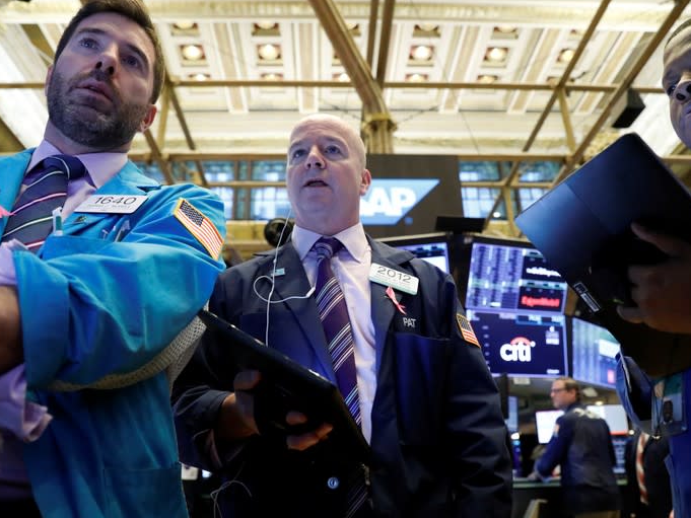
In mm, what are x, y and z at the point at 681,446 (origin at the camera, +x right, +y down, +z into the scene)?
(742, 415, 1351)

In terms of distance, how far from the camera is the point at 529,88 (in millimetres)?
7786

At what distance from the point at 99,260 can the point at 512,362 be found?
3706 millimetres

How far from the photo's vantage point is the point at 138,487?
1.17 meters

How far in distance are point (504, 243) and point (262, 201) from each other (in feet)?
30.1

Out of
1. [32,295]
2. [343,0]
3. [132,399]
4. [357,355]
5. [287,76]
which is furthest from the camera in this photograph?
[287,76]

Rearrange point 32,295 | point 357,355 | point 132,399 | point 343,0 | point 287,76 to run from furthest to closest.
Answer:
point 287,76, point 343,0, point 357,355, point 132,399, point 32,295

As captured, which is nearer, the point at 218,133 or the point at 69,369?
the point at 69,369

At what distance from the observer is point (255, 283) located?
6.32ft

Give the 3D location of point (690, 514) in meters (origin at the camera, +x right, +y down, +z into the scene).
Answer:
(0.73, 0.54, 1.29)

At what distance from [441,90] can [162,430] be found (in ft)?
35.5

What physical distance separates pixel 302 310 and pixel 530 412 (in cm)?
471

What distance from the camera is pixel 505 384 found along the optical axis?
4.00 meters

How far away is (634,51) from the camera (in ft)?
32.2

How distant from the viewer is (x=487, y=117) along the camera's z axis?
12.2m

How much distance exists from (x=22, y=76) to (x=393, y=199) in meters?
6.55

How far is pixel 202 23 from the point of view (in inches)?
371

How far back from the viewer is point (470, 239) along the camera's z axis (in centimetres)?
404

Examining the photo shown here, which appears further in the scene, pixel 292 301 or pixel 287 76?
pixel 287 76

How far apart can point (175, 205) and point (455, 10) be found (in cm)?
813

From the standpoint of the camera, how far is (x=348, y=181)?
2.13m

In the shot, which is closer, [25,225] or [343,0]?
[25,225]

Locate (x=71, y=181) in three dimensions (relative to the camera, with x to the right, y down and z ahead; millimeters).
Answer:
(-658, -185, 1517)
